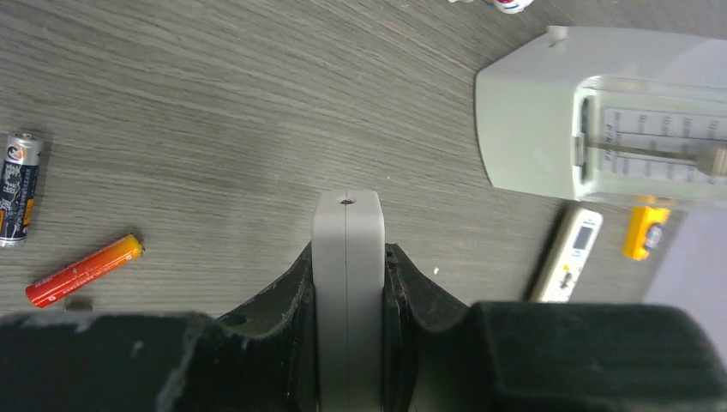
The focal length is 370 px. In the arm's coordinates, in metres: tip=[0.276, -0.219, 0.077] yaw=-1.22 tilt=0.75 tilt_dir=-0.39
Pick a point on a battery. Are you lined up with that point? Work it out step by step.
Battery: pixel (21, 162)
Going straight down, the gripper lands at: (290, 205)
Offset right in the image: about -0.103 m
Offset up in the image: about 0.039 m
Image right, in the arm's axes = (cos(yaw), sin(yaw)) = (cos(-1.22), sin(-1.22)) = (0.344, -0.939)
Image up, in the arm's axes = (-sin(yaw), cos(yaw)) = (0.939, 0.344)
Move = offset right * image right + offset up * image up = -0.103 * (0.344, -0.939) + 0.039 * (0.939, 0.344) = (0.001, 0.110) m
New position = tip + move = (0.276, -0.219) + (0.001, 0.110) = (0.277, -0.109) m
Distance to move = sqrt(0.001^2 + 0.110^2) = 0.110 m
Lined up (within 0.02 m)? 0.110 >= 0.02, so no
